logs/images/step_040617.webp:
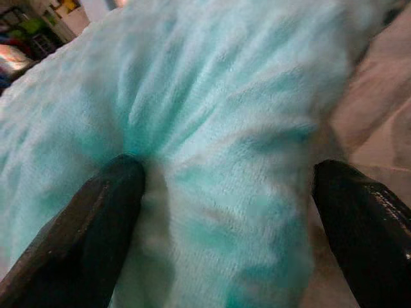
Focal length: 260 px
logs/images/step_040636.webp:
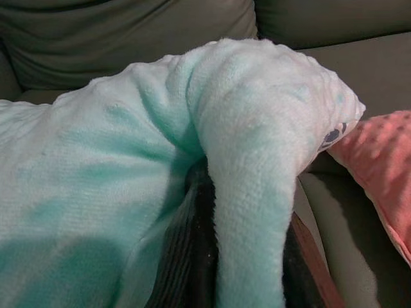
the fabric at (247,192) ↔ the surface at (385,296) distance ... 260 millimeters
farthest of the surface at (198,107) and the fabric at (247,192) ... The surface at (198,107)
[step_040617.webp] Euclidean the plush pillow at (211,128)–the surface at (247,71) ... 23 millimeters
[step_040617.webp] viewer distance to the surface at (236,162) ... 70 millimeters
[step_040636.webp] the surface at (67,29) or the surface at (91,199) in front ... The surface at (91,199)
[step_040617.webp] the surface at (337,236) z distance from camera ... 83 millimeters
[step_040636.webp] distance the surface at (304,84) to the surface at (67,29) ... 470 millimeters
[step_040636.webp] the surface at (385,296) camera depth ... 233 millimeters
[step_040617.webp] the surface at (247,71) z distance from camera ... 88 millimeters
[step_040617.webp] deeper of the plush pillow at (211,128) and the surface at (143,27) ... The surface at (143,27)
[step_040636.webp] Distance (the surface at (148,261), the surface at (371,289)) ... 251 millimeters
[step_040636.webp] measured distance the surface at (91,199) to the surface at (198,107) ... 48 millimeters
